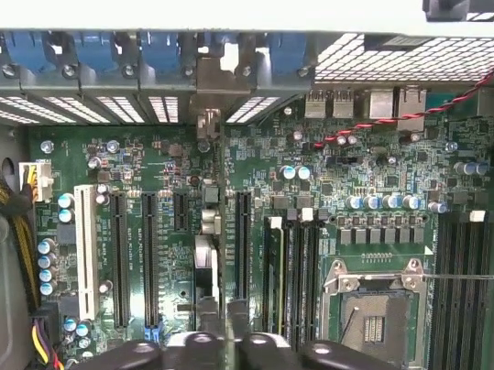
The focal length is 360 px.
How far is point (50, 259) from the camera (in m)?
0.23
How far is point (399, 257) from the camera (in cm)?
25.3
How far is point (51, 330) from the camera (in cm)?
22.7
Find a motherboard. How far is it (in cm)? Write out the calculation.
Location: (318, 222)
Opposite edges: (36, 220), (482, 255)
Apparent size = sqrt((482 - 36)^2 + (255 - 220)^2) = 447 px
Actual size: about 31.0 cm
Depth = focal length * actual size / apparent size = 360 * 31.0 / 447 = 25.0 cm
